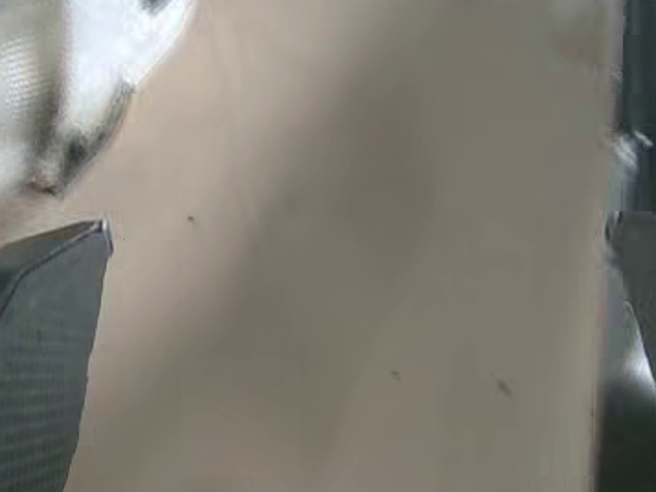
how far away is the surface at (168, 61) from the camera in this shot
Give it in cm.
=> 17.2 cm
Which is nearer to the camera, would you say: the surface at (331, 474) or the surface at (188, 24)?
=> the surface at (331, 474)
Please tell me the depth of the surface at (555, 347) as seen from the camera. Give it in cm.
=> 16.3 cm
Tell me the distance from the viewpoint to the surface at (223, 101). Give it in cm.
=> 17.1 cm
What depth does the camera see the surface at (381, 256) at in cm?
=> 16.1 cm
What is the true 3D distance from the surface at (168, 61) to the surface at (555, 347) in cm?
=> 11.2 cm
